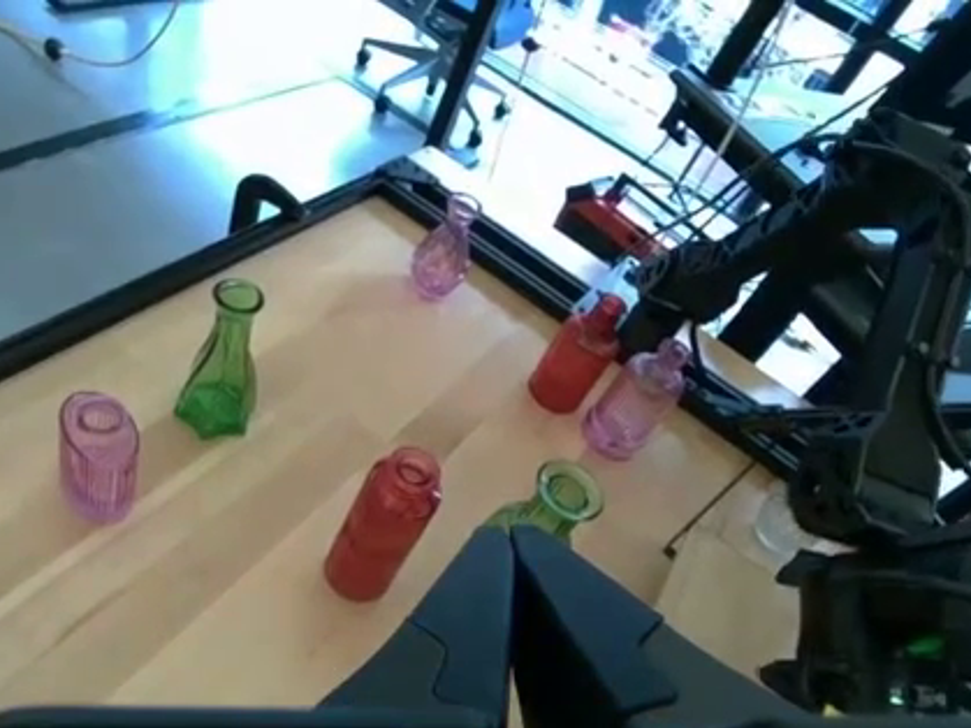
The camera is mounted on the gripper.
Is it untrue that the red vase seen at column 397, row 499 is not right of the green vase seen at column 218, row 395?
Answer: Yes.
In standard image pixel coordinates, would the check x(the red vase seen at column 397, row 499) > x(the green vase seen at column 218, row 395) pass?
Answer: Yes.
